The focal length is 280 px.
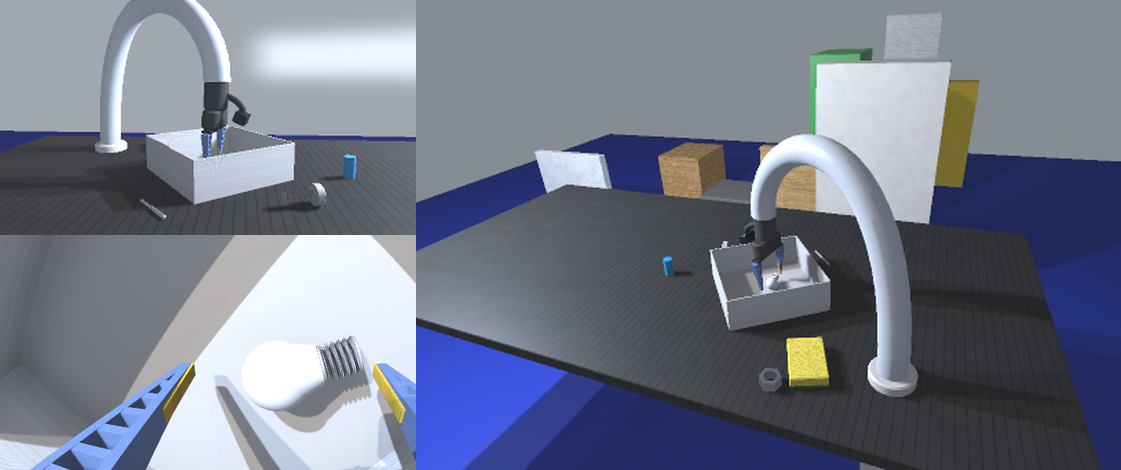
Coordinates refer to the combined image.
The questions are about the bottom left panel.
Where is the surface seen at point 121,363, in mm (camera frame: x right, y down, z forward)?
(-49, 7, 152)

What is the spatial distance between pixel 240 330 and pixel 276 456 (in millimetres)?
85

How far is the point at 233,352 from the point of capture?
133 millimetres

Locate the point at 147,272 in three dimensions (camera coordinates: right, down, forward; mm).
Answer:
(-30, -36, 125)

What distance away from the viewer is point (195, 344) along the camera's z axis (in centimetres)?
13.5

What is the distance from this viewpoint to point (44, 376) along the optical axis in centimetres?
17.6

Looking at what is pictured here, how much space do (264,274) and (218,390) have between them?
6.5 centimetres

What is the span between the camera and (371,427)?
13.6 centimetres

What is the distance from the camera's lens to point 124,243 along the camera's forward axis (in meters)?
0.121

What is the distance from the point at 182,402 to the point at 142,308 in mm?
56

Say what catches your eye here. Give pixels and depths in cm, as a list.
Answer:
- bin (249, 264): 11.2 cm
- bulb (295, 370): 10.1 cm

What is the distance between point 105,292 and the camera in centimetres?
13.5

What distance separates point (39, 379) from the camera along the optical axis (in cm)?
17.9

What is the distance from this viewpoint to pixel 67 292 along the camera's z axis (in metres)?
0.140
